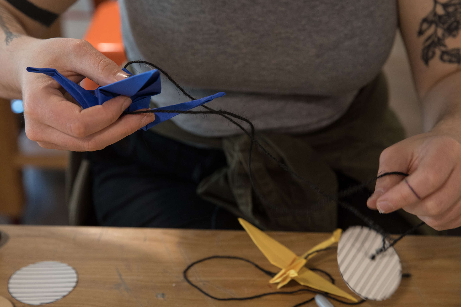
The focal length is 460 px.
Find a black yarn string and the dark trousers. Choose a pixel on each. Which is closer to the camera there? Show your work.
Black yarn string: pixel (283, 166), depth ≈ 45.3 cm
Dark trousers: pixel (172, 187), depth ≈ 69.9 cm
Depths: 45.3 < 69.9
Answer: black yarn string
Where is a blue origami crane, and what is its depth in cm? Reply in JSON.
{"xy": [125, 88], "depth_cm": 40.0}
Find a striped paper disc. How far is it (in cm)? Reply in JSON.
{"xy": [365, 267], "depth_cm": 48.0}
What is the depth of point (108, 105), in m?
0.411
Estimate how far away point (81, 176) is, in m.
0.743
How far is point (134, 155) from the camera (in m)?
0.727
